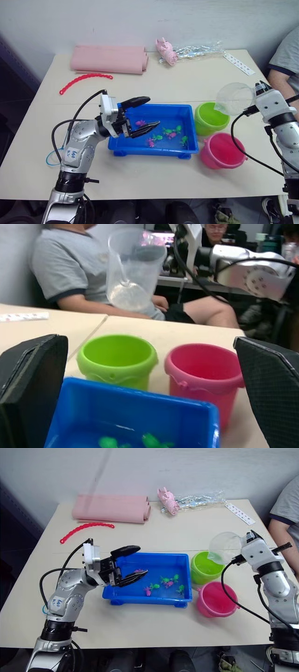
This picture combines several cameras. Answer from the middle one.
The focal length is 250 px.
Query: For the surface at [125, 296] and the surface at [179, 349], how much farther from the camera is the first?
Options: 16.6 cm | 5.4 cm | 7.9 cm | 11.4 cm
Result: 7.9 cm
Query: For the surface at [61, 253] and the surface at [179, 435], how much farther from the camera is the first?
Options: 105.8 cm | 58.1 cm | 31.9 cm
Result: 58.1 cm
Query: For the surface at [209, 398] and the surface at [55, 397], how much farther from the camera is the first?
Options: 75.1 cm | 13.8 cm | 42.7 cm | 24.2 cm
Result: 24.2 cm
